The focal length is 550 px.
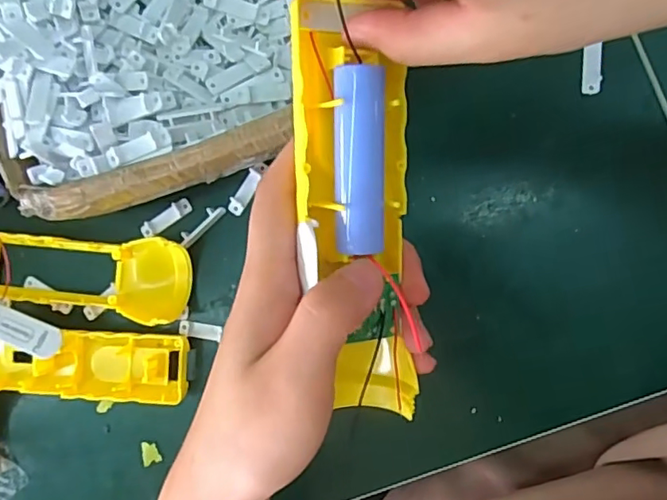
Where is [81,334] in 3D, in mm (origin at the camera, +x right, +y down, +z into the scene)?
(-160, 54, 355)

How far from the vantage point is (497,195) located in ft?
1.074

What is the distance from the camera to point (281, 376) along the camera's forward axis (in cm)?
18.0

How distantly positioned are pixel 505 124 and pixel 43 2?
0.261 m

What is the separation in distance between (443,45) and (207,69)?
178 mm

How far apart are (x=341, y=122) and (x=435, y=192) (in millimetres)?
155

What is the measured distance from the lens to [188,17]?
314mm

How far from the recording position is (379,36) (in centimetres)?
18.0

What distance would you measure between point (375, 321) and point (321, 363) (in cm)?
3.8

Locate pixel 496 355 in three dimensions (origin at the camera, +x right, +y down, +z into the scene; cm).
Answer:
(9.9, 6.4, 32.9)

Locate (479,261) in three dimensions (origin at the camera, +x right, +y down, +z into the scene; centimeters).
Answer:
(8.9, 0.7, 33.1)

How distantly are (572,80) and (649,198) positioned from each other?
8.2cm

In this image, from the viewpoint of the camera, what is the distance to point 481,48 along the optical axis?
0.540 feet

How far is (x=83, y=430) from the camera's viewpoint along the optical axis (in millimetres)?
372

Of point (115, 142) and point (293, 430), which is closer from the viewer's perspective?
point (293, 430)

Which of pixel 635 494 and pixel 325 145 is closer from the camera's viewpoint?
pixel 325 145

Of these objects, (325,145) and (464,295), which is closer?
(325,145)

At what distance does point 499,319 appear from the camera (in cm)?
32.8

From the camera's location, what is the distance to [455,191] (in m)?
0.331

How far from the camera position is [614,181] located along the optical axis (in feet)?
1.031

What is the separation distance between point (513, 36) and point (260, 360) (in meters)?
0.128
